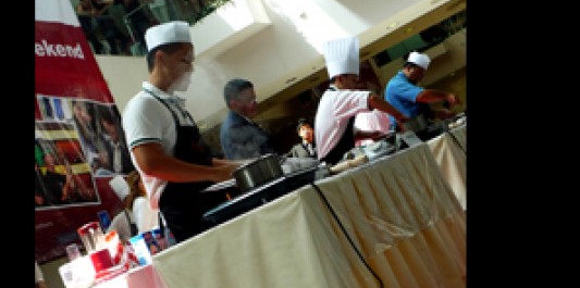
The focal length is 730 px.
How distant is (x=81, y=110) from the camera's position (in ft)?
21.0

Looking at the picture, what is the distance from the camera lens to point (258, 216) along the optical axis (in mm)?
1834

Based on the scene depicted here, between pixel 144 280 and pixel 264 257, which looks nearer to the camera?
pixel 264 257

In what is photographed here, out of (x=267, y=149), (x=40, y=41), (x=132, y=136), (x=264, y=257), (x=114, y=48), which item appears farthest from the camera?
(x=114, y=48)

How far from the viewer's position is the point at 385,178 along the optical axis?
7.71 feet

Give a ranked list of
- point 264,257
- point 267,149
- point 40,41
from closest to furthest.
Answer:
point 264,257
point 267,149
point 40,41

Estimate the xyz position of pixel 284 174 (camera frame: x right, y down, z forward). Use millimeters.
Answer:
(-16, 87, 2086)

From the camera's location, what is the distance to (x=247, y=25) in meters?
9.35

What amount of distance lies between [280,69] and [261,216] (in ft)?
27.2

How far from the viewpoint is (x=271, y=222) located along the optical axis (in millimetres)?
1826

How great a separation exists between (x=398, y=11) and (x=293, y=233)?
25.6 feet

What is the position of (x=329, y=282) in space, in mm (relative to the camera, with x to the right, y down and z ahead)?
(93, 328, 1736)

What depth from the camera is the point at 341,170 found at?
8.43ft

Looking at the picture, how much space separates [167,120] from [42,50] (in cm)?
416

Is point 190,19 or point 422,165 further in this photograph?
point 190,19

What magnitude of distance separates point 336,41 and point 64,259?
3539 millimetres

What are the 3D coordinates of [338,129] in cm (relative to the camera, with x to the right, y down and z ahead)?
(25, -7, 380)

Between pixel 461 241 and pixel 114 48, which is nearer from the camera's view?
pixel 461 241

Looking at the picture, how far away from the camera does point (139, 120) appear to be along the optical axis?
7.85 ft

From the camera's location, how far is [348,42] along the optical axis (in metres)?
4.30

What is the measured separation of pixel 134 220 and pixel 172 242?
3.77 metres

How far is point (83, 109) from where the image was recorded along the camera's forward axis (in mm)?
6438

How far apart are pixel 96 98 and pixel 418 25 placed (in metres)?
7.30
